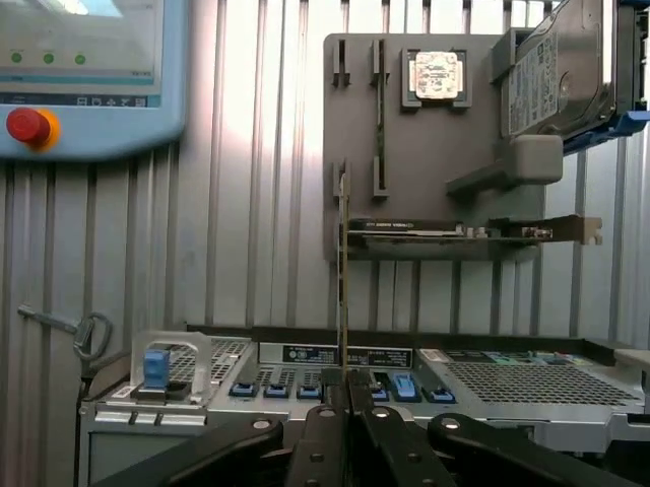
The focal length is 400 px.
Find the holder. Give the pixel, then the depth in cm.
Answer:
[427,152], 37.8 cm

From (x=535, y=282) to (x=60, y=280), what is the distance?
1.513 ft

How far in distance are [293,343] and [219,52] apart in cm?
28.7

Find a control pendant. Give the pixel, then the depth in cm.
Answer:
(92,76), 35.0 cm

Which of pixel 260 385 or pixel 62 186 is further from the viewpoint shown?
pixel 62 186

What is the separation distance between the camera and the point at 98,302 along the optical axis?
0.383 m

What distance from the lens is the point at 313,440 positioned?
0.295ft

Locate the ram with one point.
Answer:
(344, 264)

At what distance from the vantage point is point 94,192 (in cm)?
38.5

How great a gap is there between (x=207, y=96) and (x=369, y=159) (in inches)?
6.57

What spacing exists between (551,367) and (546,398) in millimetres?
81

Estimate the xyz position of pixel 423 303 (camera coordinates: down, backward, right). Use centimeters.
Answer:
(5.4, -38.8, 9.6)

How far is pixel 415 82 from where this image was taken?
0.366m

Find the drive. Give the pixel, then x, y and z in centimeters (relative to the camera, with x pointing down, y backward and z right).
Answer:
[559, 71], at (-12.6, -28.1, 16.7)

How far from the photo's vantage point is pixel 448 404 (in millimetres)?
239

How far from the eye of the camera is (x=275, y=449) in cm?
9.5

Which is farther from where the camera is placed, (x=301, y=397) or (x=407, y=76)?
(x=407, y=76)

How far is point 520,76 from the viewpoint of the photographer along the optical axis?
0.335 metres

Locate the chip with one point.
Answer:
[436,74]

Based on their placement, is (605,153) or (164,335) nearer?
(164,335)

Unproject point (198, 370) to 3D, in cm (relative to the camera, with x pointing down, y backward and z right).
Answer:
(7.6, -24.7, -7.8)

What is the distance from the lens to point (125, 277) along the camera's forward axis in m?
0.383

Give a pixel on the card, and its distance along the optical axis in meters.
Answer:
(457, 231), 0.312 meters
